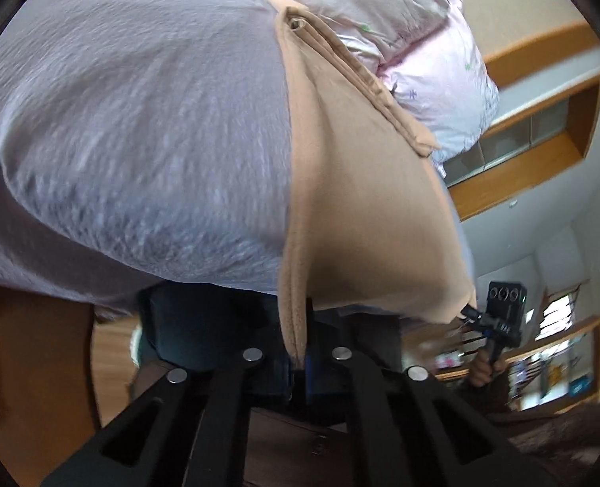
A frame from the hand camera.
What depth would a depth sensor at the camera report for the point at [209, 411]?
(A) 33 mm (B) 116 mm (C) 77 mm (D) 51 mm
(D)
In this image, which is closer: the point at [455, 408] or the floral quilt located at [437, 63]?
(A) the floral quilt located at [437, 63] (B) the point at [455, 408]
(B)
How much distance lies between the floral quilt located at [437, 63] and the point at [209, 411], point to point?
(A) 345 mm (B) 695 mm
(B)
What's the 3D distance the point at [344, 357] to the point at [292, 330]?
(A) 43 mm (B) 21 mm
(B)
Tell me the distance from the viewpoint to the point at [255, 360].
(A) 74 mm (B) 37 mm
(A)
